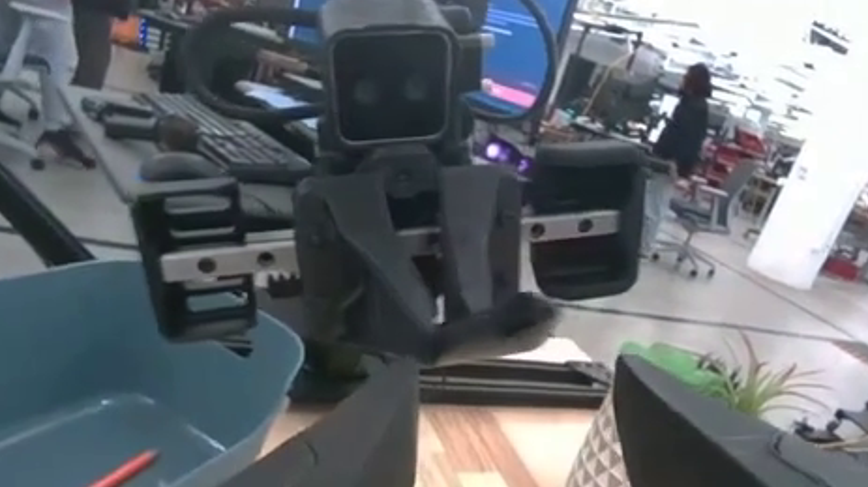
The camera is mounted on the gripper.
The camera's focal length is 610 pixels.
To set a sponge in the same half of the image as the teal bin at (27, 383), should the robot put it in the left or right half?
Left.
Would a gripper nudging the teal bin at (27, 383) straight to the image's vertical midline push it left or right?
Right.
